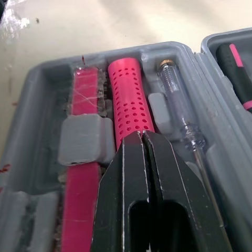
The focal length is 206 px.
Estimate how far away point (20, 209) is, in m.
0.09
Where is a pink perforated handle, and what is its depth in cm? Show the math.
Pixel: (130, 100)
Endpoints: (113, 104), (145, 97)
Span in pixels = √((145 − 113)² + (104 − 97)²) = 33 px
Real span ≈ 2.0 cm
Distance = focal length × real span / span in pixels = 206 × 2.0 / 33 = 12.5 cm
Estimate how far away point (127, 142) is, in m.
0.09
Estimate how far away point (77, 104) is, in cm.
11.9
